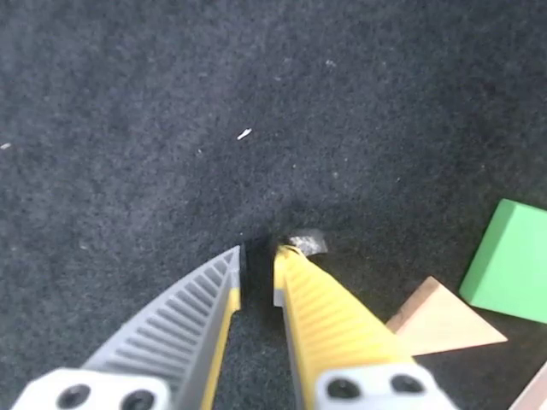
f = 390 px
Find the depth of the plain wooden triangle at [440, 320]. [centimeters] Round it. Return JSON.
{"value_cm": 13}

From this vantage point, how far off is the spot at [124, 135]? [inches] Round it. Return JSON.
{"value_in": 4}

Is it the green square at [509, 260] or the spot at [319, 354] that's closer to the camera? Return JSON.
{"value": "spot at [319, 354]"}

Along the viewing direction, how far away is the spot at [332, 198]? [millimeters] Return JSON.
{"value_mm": 122}

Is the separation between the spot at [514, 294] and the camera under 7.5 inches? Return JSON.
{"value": true}

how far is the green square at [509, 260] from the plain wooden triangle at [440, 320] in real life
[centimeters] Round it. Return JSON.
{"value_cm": 3}

